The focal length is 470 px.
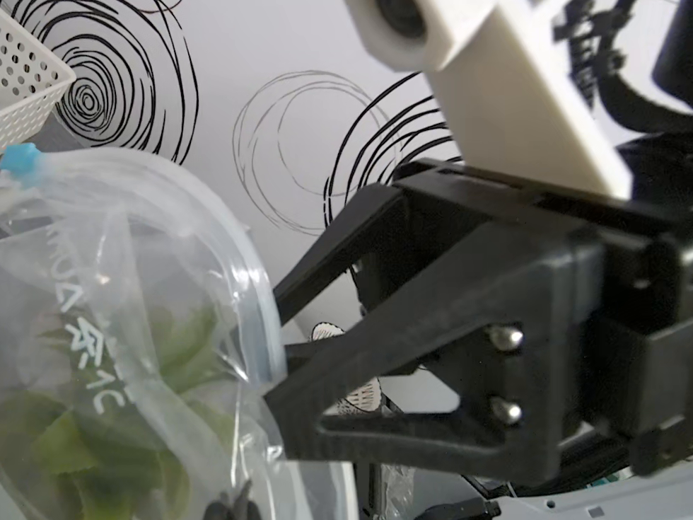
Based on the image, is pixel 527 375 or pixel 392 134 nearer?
pixel 527 375

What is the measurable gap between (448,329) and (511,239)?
26 mm

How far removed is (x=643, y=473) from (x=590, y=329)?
0.126ft

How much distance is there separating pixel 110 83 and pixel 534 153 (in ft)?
1.959

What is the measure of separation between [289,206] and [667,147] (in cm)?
48.4

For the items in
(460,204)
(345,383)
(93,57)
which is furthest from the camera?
(93,57)

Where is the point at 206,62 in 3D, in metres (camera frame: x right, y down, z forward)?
(-0.175, -0.231, 0.565)

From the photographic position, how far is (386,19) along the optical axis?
0.128m

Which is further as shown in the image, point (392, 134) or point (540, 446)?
point (392, 134)

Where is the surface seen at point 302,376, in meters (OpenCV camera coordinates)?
(-0.012, 0.028, 0.123)

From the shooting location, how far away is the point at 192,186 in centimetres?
11.8

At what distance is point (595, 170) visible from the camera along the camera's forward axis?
0.454 feet

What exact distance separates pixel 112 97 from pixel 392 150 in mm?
374

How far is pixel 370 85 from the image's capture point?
572 mm

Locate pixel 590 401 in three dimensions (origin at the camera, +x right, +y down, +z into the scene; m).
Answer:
(0.062, 0.035, 0.147)

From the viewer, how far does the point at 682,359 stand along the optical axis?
134mm

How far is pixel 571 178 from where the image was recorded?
0.475ft

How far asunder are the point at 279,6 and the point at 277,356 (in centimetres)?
51.7

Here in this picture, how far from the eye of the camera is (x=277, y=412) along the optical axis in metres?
0.120

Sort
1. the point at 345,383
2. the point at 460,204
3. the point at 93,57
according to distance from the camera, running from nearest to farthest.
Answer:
the point at 345,383, the point at 460,204, the point at 93,57

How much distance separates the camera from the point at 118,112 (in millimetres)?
594

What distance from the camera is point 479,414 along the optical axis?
0.479 ft

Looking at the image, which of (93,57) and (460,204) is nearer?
(460,204)
